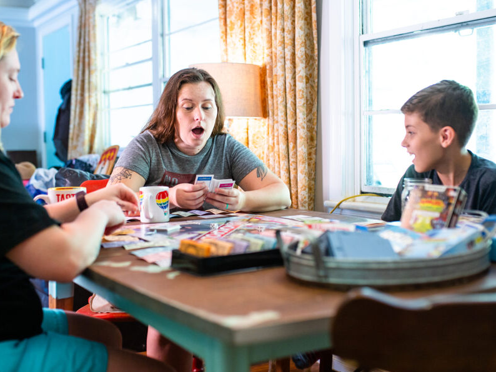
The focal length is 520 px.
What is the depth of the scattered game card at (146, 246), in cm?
116.9
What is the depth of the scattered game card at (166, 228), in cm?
139.0
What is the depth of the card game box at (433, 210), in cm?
103.4
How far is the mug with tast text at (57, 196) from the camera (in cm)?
152.5
